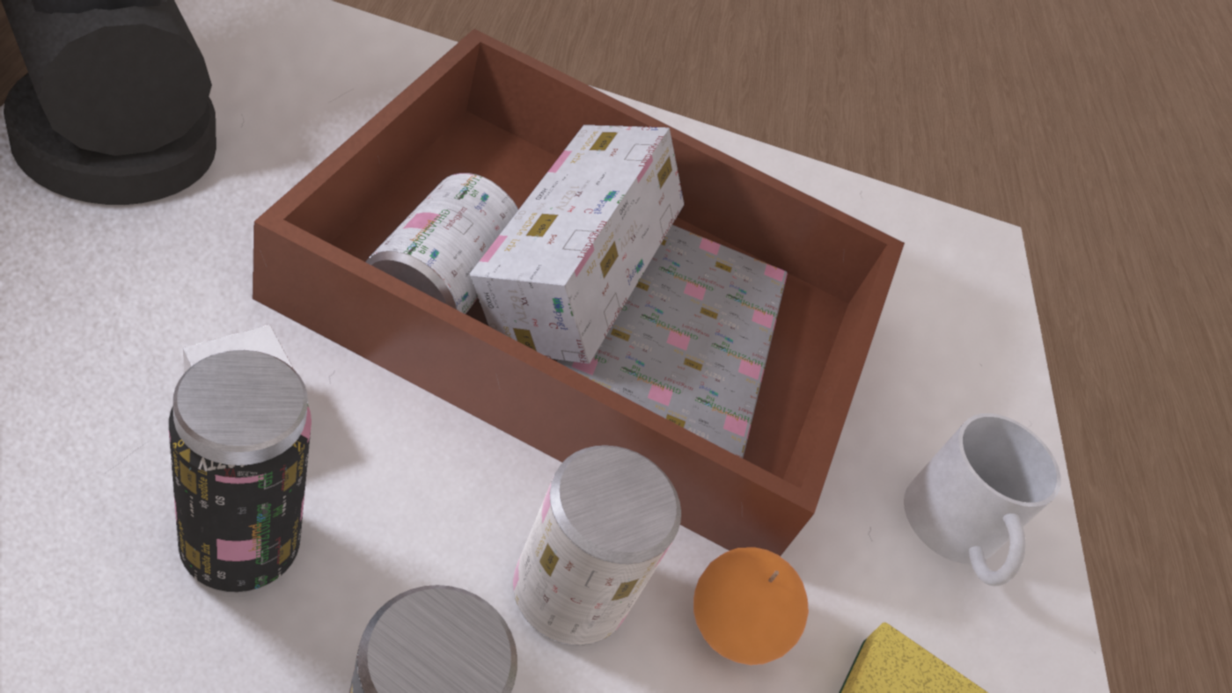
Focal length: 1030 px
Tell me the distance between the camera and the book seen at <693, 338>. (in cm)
77.8 cm.

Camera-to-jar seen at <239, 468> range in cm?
48.8 cm.

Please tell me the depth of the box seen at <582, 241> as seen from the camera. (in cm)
69.8 cm.

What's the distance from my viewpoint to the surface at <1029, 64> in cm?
271.2 cm.

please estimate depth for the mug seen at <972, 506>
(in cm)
69.5 cm.

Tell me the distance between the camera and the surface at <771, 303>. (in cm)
82.7 cm.

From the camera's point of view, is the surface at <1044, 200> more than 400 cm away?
No.

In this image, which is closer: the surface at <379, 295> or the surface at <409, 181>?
The surface at <379, 295>.

